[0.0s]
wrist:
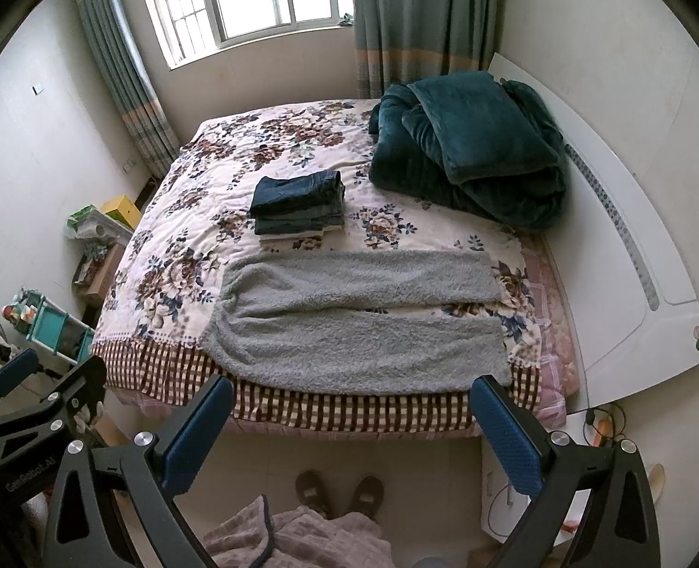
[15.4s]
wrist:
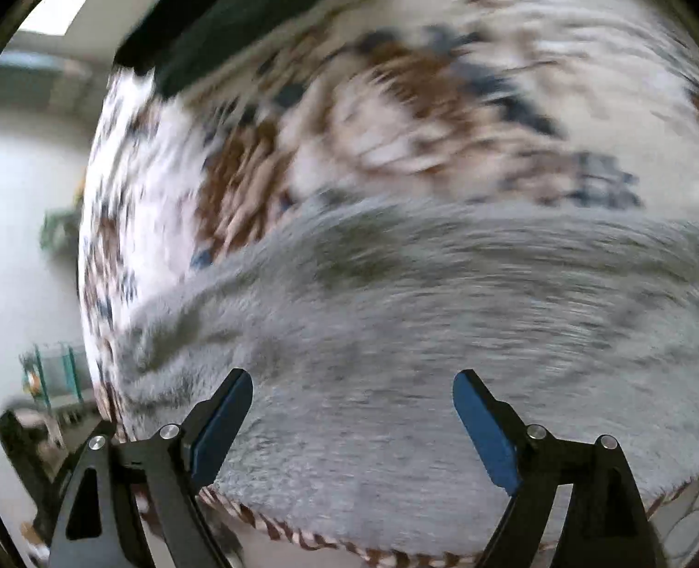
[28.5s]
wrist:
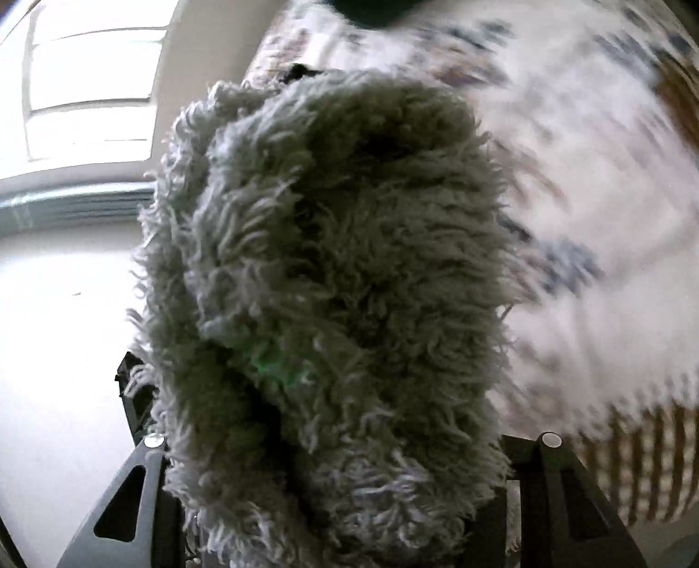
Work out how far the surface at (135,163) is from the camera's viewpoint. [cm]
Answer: Approx. 145.2 cm
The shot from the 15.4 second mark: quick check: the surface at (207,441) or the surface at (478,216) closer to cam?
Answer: The surface at (207,441)
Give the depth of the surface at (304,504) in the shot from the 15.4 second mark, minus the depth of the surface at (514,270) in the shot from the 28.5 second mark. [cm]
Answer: -7.5 cm
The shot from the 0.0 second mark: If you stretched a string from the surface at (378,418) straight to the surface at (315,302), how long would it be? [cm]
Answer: Approx. 37.0 cm
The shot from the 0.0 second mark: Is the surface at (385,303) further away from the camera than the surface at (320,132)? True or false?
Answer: False
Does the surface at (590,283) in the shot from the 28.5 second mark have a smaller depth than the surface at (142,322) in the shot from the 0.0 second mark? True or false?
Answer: True
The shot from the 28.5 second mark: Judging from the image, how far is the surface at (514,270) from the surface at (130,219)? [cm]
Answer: Approx. 239.9 cm
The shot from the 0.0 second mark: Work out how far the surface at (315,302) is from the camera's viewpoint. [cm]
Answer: Approx. 82.1 cm
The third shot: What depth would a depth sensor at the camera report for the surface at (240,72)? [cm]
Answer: Approx. 118.6 cm
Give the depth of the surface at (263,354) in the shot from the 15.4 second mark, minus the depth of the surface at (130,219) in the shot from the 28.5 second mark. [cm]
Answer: -150.2 cm
